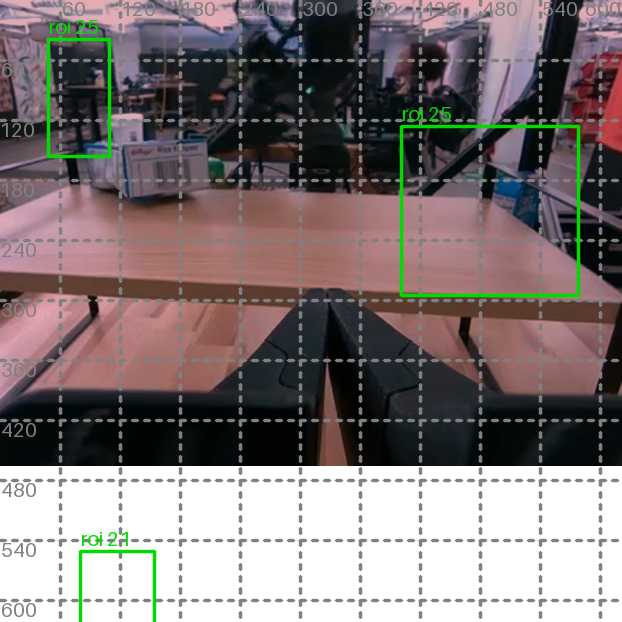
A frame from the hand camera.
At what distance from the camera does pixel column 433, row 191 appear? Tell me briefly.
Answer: Roughly 0.770 m.
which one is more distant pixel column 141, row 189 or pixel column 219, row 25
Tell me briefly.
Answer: Probably pixel column 219, row 25.
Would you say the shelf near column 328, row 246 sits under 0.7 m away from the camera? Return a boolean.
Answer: true
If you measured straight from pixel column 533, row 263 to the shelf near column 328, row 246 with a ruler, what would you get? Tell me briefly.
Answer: I'd say 0.125 m.
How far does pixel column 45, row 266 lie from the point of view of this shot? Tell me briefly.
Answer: Looks like 0.232 m.
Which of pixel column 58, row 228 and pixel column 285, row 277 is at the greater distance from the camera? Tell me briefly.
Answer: That would be pixel column 58, row 228.
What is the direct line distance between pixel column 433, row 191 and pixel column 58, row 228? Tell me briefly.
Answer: Somewhere around 0.628 m.
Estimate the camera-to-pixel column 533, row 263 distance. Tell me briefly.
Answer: I'd estimate 0.259 m.
